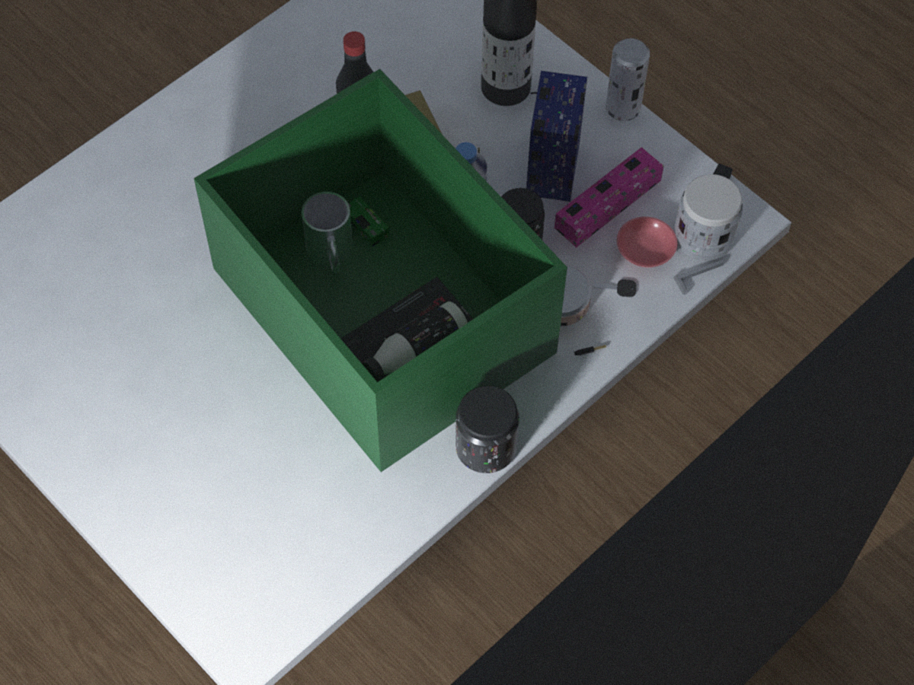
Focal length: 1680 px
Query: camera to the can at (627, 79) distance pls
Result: about 2.42 m
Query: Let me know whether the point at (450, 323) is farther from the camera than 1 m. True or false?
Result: true
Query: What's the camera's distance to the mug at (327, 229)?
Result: about 2.41 m
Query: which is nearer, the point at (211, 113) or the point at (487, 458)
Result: the point at (487, 458)
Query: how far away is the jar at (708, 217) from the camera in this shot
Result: about 2.31 m
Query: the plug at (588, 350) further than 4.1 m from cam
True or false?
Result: false
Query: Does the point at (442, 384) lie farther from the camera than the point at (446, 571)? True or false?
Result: false
